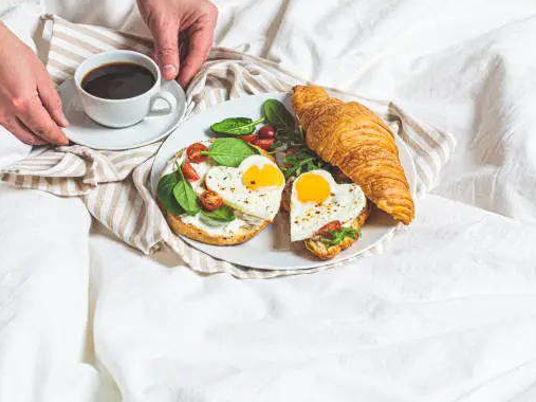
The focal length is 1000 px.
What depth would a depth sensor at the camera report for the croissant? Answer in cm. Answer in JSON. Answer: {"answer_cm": 102.8}
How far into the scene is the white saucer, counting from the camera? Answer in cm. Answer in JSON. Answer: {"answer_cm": 108.4}
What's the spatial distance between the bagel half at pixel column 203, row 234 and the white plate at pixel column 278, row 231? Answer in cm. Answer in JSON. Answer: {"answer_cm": 8.2}
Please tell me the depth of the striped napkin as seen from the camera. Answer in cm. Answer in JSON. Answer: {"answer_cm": 104.9}
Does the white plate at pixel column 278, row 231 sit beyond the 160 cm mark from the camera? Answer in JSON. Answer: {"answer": false}
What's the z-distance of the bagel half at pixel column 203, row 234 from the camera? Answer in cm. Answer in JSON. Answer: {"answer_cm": 97.9}
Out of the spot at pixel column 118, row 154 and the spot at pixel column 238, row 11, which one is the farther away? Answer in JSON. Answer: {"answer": "spot at pixel column 238, row 11"}
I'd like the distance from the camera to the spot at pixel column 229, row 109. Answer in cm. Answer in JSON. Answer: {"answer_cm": 111.2}
